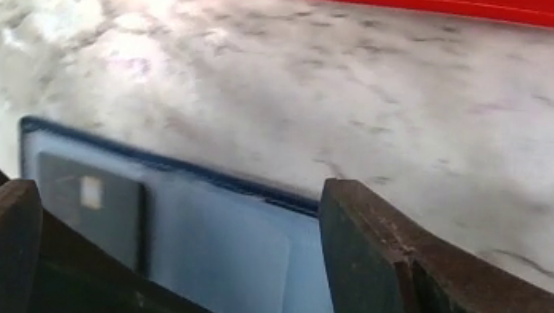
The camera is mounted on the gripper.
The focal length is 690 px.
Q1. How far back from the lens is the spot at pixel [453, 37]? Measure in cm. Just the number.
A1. 17.4

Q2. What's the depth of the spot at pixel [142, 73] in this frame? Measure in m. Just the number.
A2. 0.229

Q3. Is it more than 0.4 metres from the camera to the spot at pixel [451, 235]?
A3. no

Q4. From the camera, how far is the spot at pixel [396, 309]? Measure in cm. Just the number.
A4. 9.8

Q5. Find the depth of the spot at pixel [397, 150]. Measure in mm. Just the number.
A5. 189

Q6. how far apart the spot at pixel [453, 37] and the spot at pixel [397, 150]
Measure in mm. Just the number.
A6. 34

